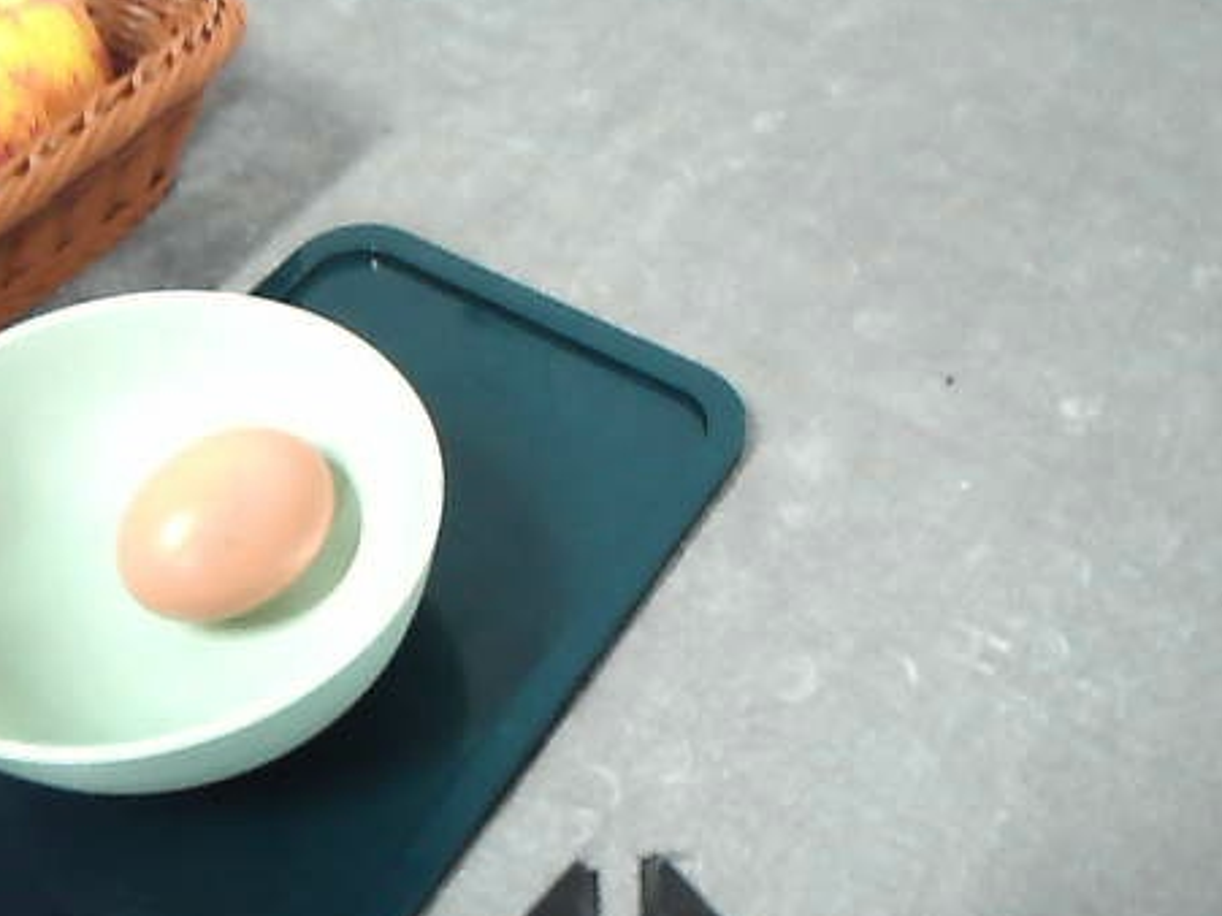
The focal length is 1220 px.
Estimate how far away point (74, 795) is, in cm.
30.1
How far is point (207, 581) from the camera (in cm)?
29.9
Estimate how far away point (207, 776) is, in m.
0.267
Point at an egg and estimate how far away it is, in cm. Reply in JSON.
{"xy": [228, 521], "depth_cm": 30.1}
